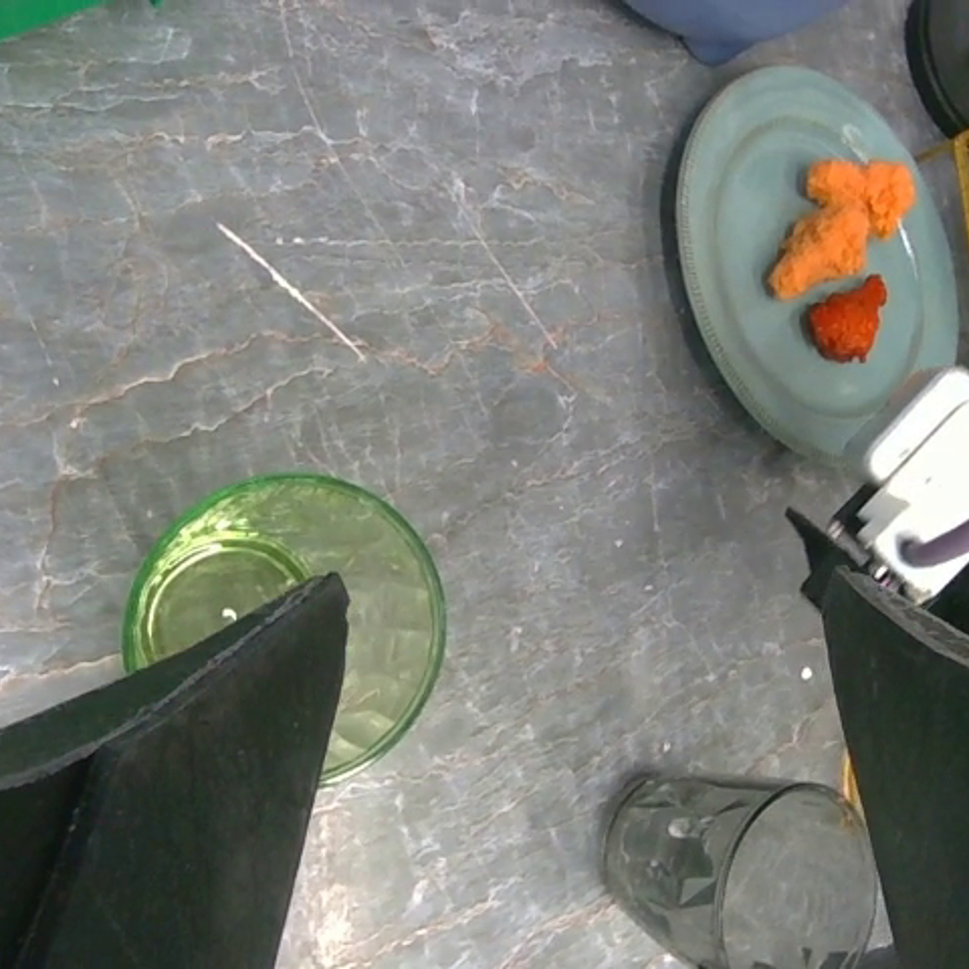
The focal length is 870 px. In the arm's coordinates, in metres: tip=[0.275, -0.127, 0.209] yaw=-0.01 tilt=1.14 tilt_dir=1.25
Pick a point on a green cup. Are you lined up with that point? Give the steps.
Green cup: at (255, 576)
Spot straight below the gripper: (286, 618)
Offset right in the picture ≈ -0.012 m
Offset up in the picture ≈ 0.014 m
Picture right, in the arm's axes = (cos(yaw), sin(yaw)) = (cos(-0.01), sin(-0.01)) = (1.000, -0.010)
Picture up, in the arm's axes = (-sin(yaw), cos(yaw)) = (0.010, 1.000)
Move = offset right × picture right + offset up × picture up = -0.012 × (1.000, -0.010) + 0.014 × (0.010, 1.000) = (-0.012, 0.014) m
New position = tip + move = (0.275, -0.127) + (-0.012, 0.014) = (0.263, -0.113) m
Distance to move = √((-0.012)² + 0.014²) = 0.018 m
Lined up (within 0.02 m)? 0.018 < 0.02, so yes
